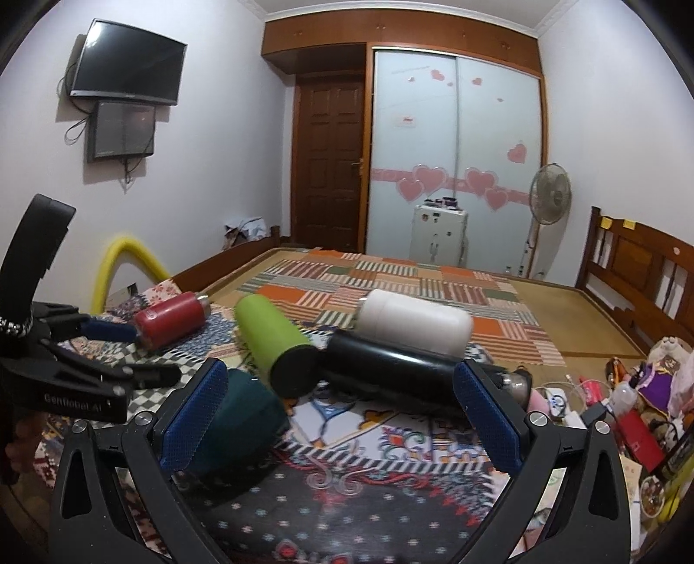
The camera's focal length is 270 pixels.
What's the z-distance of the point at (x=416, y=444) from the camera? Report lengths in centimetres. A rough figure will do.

21 cm

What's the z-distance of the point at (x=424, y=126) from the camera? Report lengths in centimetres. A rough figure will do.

175 cm

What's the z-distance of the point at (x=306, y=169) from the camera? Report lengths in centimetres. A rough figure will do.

267 cm

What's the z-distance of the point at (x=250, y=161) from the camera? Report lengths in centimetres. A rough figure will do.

209 cm

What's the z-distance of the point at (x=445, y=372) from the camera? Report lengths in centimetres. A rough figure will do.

22 cm

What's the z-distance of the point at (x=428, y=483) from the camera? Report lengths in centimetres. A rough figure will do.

17 cm

